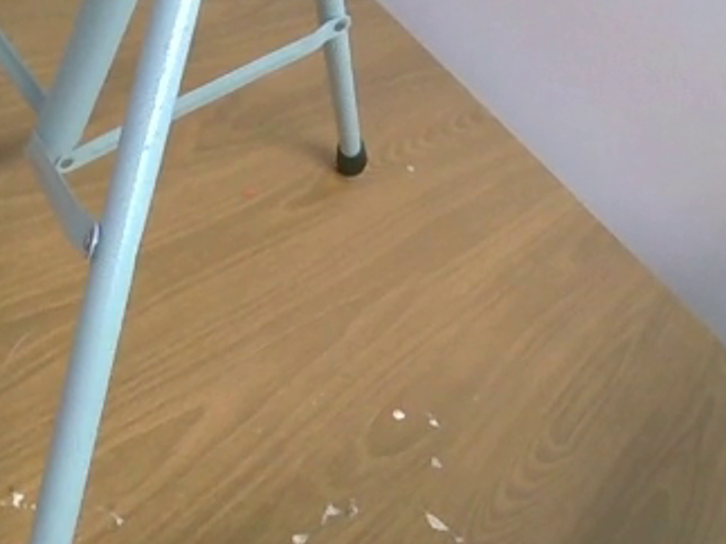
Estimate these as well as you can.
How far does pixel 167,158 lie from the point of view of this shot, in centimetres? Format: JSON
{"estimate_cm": 49.4}
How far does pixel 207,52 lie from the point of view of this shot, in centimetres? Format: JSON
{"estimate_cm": 58.5}
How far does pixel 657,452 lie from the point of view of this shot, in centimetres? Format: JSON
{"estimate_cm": 56.6}
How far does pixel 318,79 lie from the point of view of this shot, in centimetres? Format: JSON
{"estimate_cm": 64.1}
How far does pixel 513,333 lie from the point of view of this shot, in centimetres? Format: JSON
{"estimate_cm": 56.5}
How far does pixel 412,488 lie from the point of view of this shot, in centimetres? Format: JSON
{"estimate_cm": 43.1}
